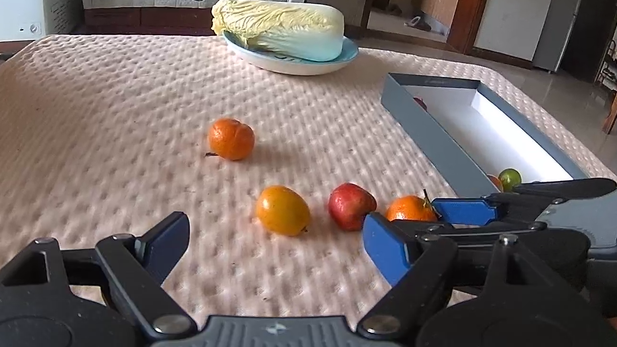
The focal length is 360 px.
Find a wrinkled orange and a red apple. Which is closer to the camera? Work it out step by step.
Wrinkled orange: pixel (232, 139), depth ≈ 29.9 cm
Red apple: pixel (351, 203), depth ≈ 25.0 cm
Comparison: 25.0 < 29.9
Closer to the camera: red apple
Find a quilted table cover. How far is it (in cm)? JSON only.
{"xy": [81, 143], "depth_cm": 29.9}
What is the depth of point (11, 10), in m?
1.320
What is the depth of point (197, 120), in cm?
36.0
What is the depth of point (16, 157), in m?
0.262
